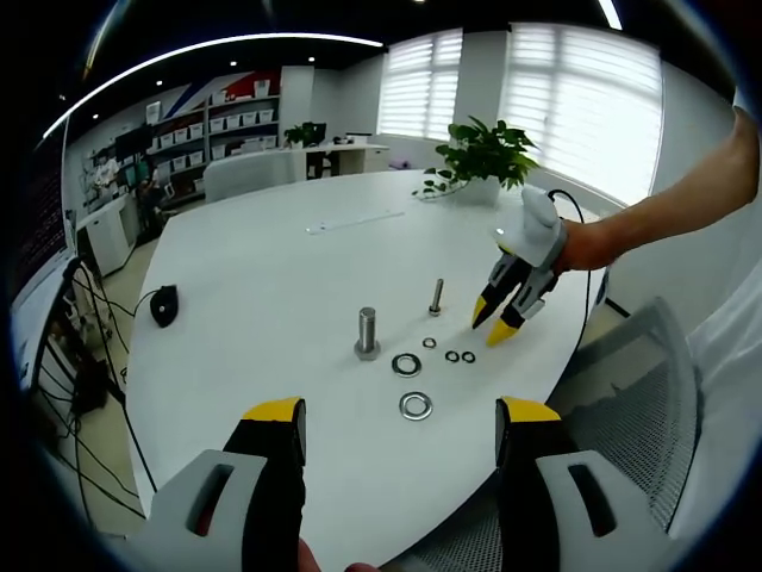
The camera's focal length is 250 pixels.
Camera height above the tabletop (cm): 25.0
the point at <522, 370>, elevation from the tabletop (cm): 0.0
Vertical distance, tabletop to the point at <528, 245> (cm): 15.9
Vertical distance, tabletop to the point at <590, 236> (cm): 18.7
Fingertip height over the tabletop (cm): 13.4
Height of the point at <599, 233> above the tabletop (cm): 19.4
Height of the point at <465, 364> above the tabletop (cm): 0.0
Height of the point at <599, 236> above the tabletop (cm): 19.1
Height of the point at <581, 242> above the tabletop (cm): 17.6
